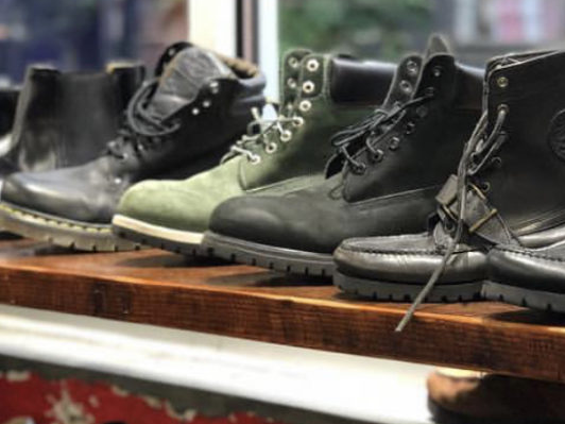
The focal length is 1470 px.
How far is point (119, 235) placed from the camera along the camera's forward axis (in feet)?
5.74

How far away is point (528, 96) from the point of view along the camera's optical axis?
142 cm

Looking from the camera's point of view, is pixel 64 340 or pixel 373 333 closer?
pixel 373 333

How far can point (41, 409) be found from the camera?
2775mm

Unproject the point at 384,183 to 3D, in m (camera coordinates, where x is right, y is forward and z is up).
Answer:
(0.11, 1.59, 0.03)

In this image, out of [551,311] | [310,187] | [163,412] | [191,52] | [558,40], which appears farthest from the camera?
[558,40]

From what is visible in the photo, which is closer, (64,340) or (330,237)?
(330,237)

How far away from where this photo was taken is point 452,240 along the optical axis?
1.43 m

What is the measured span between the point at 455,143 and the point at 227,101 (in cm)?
42

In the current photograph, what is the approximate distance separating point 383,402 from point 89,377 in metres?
0.61

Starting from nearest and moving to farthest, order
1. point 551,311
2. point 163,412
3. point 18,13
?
1. point 551,311
2. point 163,412
3. point 18,13

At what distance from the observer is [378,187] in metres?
1.59

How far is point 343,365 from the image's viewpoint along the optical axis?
2.49 meters

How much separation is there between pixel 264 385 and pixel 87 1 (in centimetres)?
144

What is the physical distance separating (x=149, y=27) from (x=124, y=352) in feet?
2.81

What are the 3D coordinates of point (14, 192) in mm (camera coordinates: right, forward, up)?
(-337, 1878, 24)

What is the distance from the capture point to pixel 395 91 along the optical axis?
1.62 meters

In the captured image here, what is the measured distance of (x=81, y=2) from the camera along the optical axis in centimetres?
361

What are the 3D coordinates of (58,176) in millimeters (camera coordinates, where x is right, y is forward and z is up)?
(-285, 1907, 45)

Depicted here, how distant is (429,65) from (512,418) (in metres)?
0.66

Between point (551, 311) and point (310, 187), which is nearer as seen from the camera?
point (551, 311)

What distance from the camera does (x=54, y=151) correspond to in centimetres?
214

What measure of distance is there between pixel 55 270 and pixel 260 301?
34 centimetres
